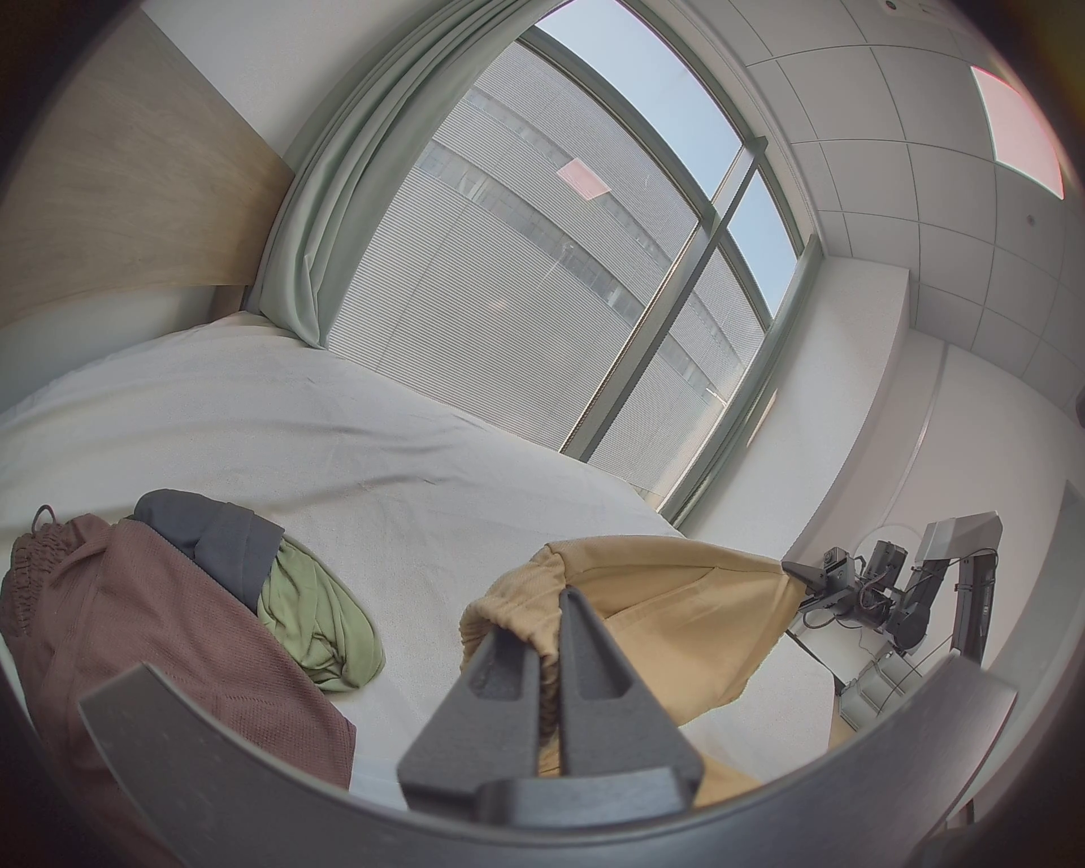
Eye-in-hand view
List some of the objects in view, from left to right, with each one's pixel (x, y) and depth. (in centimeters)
- green folded garment: [315, 619]; 18.3 cm
- window: [584, 259]; 124.8 cm

